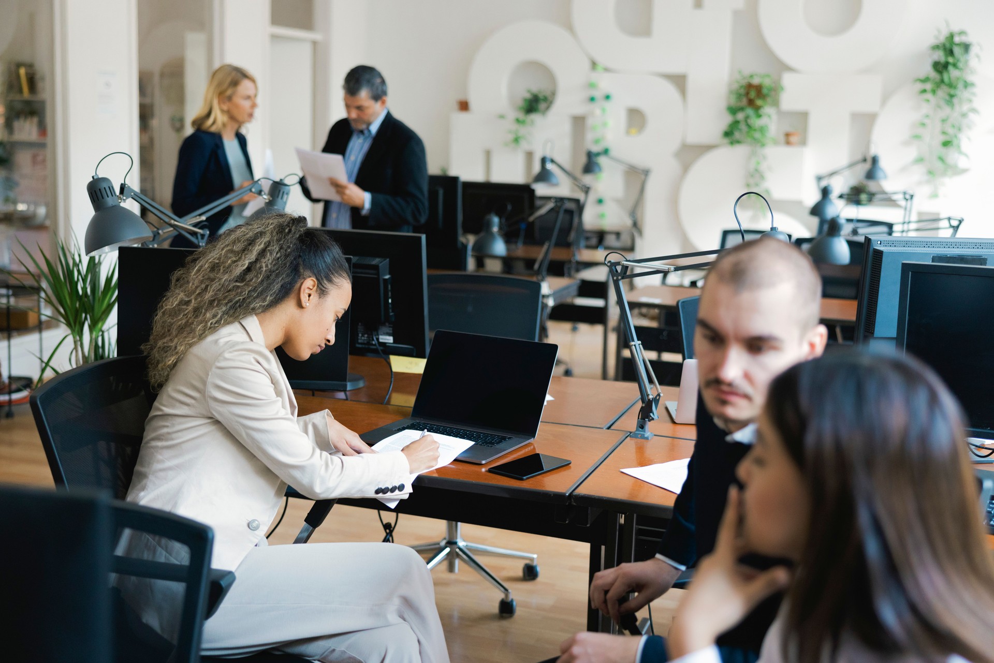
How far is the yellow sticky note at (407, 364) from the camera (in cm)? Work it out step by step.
Edges: (390, 362), (425, 365)
Actual span: about 11.0 cm
Apparent span = sqrt((425 - 390)^2 + (365 - 362)^2) = 35 px
Focal length: about 910 px
Distance = focal length * actual span / apparent span = 910 * 11.0 / 35 = 286.0 cm
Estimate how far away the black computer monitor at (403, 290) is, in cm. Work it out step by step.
Edges: (373, 231), (373, 352)
Actual span: about 34.2 cm
Apparent span = 352 - 231 = 121 px
Distance = focal length * actual span / apparent span = 910 * 34.2 / 121 = 257.2 cm
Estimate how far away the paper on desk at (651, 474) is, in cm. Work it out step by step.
Edges: (620, 471), (689, 459)
Actual span: about 14.9 cm
Apparent span = sqrt((689 - 620)^2 + (471 - 459)^2) = 70 px
Distance = focal length * actual span / apparent span = 910 * 14.9 / 70 = 193.7 cm
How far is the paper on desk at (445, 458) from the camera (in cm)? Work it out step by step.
Edges: (390, 508), (472, 441)
Actual span: about 24.4 cm
Apparent span = sqrt((472 - 390)^2 + (508 - 441)^2) = 106 px
Distance = focal length * actual span / apparent span = 910 * 24.4 / 106 = 209.5 cm
